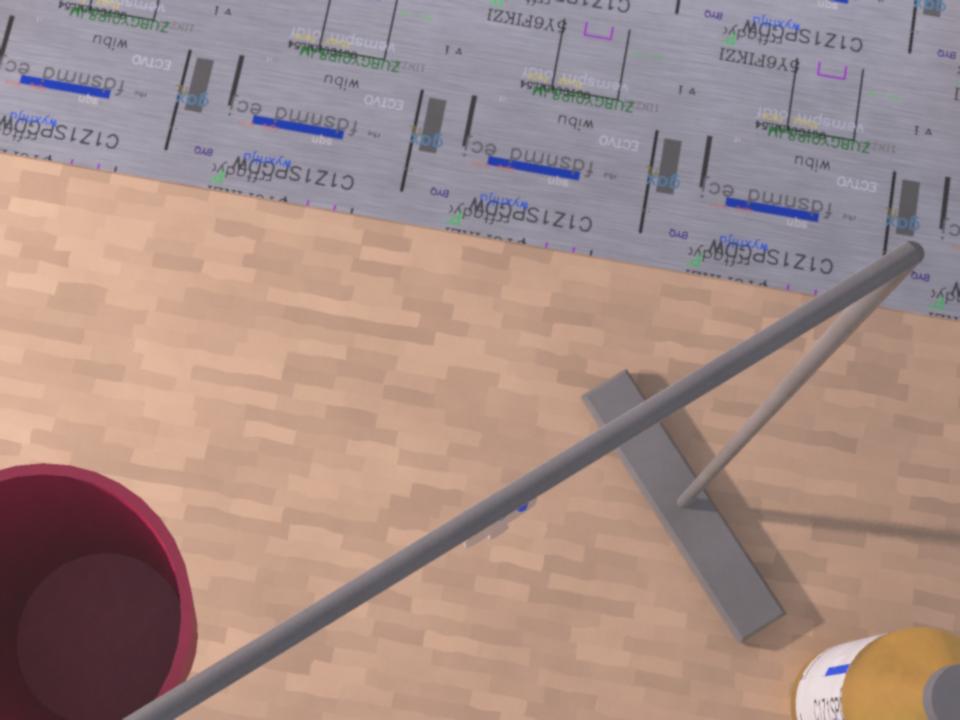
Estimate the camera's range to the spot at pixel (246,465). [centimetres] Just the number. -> 85.2
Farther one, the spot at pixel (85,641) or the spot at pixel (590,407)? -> spot at pixel (590,407)
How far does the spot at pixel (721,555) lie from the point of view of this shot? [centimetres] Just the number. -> 82.9
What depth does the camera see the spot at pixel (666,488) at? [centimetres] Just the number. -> 83.8
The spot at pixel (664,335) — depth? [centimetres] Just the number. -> 87.1
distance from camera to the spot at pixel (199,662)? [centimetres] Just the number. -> 82.6
